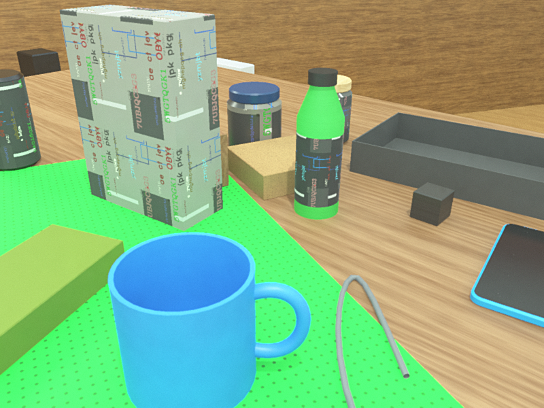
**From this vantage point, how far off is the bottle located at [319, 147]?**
0.520 meters.

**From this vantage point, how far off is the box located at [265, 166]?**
0.610 meters.

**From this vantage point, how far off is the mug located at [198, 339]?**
0.288 meters.

